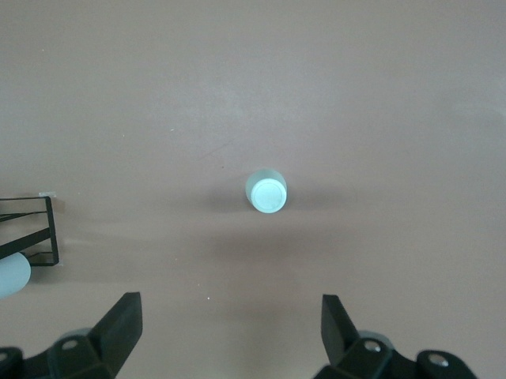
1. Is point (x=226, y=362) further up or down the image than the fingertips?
down
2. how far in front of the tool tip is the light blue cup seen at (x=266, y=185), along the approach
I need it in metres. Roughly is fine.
0.32
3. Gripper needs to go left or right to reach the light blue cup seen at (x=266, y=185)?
right
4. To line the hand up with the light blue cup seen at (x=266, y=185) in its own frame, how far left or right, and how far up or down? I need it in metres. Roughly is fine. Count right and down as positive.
0.03, -0.03
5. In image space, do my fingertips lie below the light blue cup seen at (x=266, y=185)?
yes
